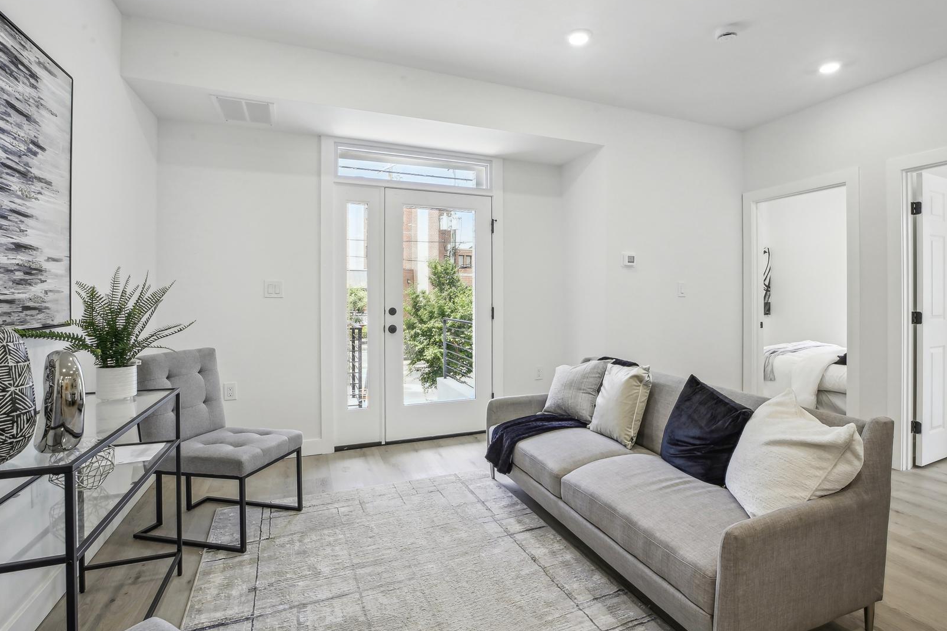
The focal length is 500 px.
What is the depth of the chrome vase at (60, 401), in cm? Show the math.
Endpoints: (69, 351), (57, 453)
Actual size ~ 27.8 cm
Size in the image = sqrt((69 - 57)**2 + (453 - 351)**2) = 103 px
Distance from the camera = focal length * actual size / size in the image = 500 * 27.8 / 103 = 135.0 cm
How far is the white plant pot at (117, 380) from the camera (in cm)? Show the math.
Endpoints: (96, 380), (137, 380)
Actual size ~ 14.4 cm
Size in the image = 137 - 96 = 41 px
Distance from the camera = focal length * actual size / size in the image = 500 * 14.4 / 41 = 175.6 cm
